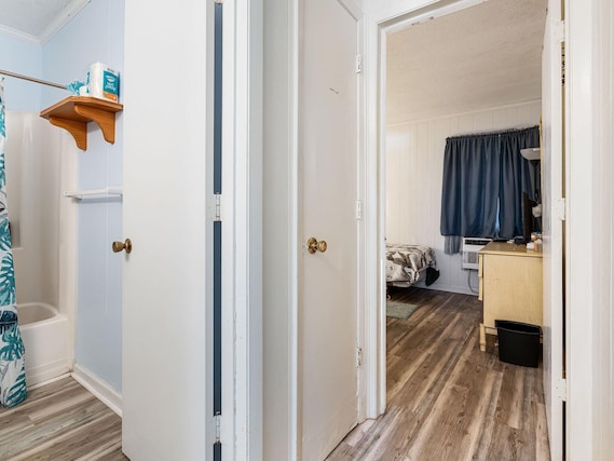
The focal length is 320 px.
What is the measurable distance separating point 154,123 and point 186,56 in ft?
0.97

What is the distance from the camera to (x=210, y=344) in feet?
3.53

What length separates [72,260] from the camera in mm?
2101

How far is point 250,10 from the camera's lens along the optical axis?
1.02 metres

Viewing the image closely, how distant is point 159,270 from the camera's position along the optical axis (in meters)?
1.23

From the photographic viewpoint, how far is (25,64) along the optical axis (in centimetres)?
235

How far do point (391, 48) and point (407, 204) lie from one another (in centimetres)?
278

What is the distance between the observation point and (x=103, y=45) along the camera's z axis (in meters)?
1.85

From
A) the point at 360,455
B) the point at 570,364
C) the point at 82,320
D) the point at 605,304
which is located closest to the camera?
the point at 605,304

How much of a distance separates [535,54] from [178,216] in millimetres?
3541

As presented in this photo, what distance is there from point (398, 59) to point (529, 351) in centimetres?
275

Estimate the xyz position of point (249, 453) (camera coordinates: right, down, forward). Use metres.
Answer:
(-0.19, 0.74, 1.04)

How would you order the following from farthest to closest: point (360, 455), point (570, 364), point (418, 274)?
point (418, 274), point (360, 455), point (570, 364)

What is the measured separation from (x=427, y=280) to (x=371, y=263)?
11.3 feet

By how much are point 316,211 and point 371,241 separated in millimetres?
476

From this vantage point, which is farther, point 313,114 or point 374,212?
point 374,212

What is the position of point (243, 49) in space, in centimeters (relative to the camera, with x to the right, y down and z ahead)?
(-21, -59, 103)

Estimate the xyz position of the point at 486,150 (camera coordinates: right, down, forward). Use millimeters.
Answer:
(2508, -1120, 4496)

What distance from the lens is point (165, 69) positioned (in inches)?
47.3

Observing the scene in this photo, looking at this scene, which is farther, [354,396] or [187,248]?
[354,396]

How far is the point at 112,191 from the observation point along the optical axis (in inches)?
65.3

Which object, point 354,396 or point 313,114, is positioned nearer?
point 313,114

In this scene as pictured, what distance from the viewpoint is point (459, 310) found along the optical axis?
3.85 meters
